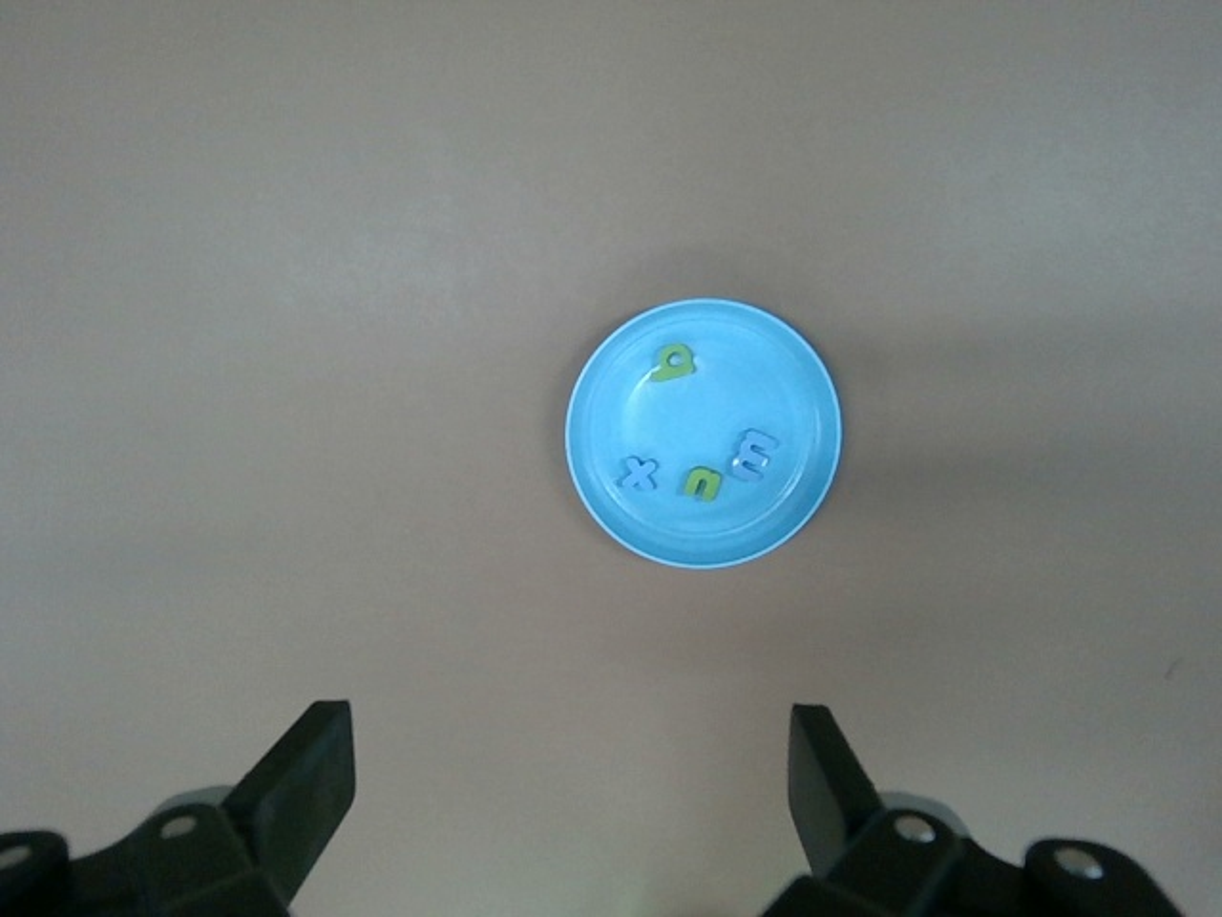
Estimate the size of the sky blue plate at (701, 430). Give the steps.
True size ≈ 20.0 cm
Opposite edges: (606, 530), (799, 337)
Size in the image = sqrt((799 - 606)^2 + (530 - 337)^2) = 273 px
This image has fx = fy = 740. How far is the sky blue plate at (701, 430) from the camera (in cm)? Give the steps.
Depth = focal length * true size / size in the image = 740 * 20.0 / 273 = 54.2 cm
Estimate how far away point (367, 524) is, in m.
0.592
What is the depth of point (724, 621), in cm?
59.5
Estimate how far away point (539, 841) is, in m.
0.649
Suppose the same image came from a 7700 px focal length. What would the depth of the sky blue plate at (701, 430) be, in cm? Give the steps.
Depth = focal length * true size / size in the image = 7700 * 20.0 / 273 = 564.1 cm
